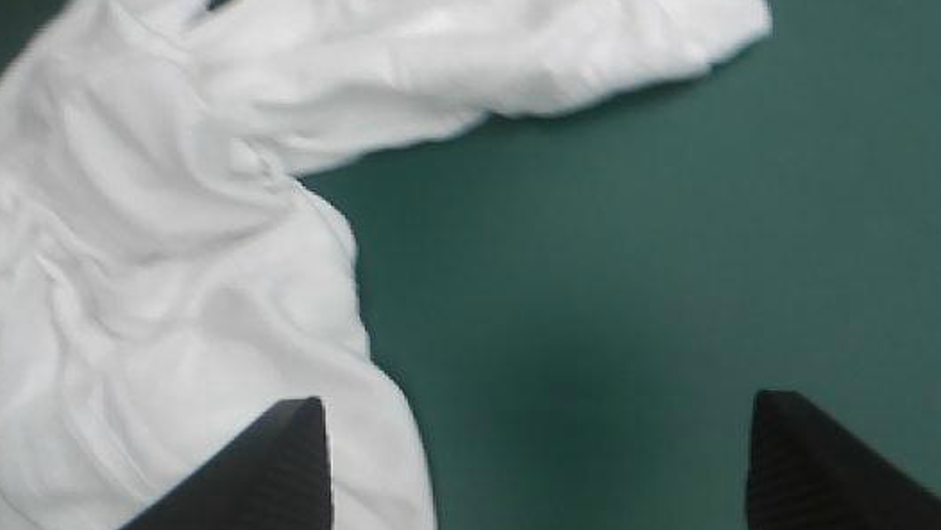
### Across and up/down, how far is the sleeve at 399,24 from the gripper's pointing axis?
You'd move 4.8 centimeters to the left and 2.5 centimeters up.

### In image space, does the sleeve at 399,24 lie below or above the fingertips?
In the photo, the sleeve at 399,24 is above the fingertips.

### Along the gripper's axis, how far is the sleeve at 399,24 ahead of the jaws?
About 24.1 centimeters, forward only.

